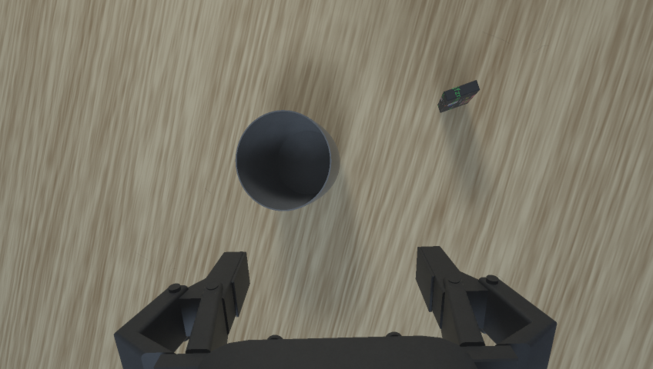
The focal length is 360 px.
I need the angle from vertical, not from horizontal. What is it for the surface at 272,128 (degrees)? 5 degrees
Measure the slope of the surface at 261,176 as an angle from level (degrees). 84 degrees
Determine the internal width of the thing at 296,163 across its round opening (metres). 0.083 m
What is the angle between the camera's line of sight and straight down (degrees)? 13 degrees
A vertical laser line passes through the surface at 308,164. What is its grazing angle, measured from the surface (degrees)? 90 degrees
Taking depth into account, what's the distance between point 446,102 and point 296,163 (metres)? 0.162 m
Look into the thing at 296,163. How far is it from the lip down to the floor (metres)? 0.079 m
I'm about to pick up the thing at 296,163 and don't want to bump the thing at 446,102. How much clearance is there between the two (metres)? 0.100 m
